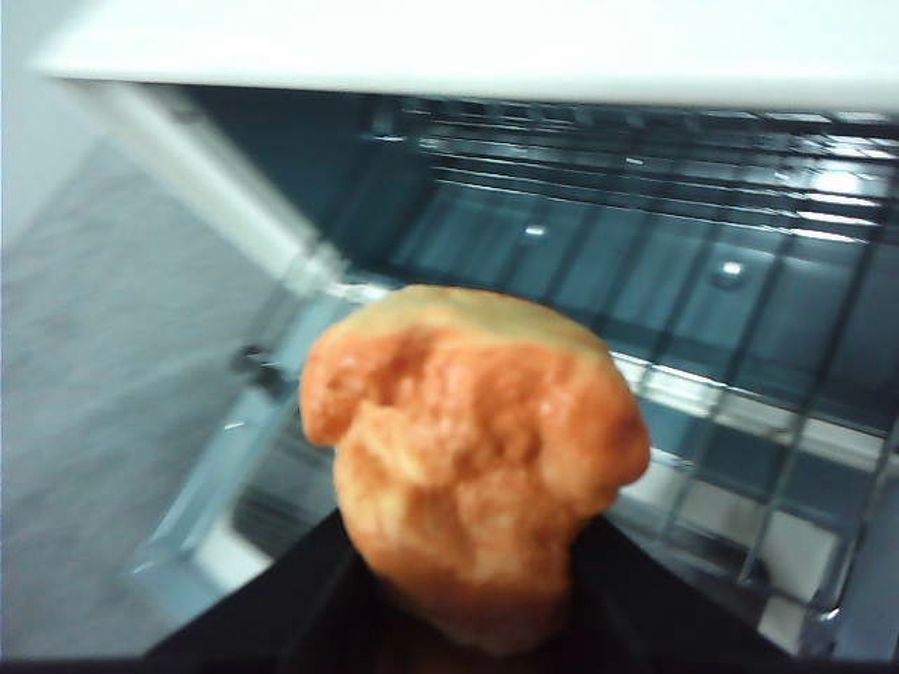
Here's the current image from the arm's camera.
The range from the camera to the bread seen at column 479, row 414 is 80 mm.
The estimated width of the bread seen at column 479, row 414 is 43 mm.
